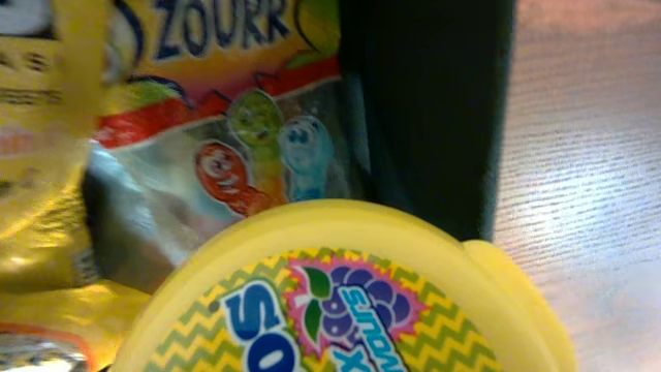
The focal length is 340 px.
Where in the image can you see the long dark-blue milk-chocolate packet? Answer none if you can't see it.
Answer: none
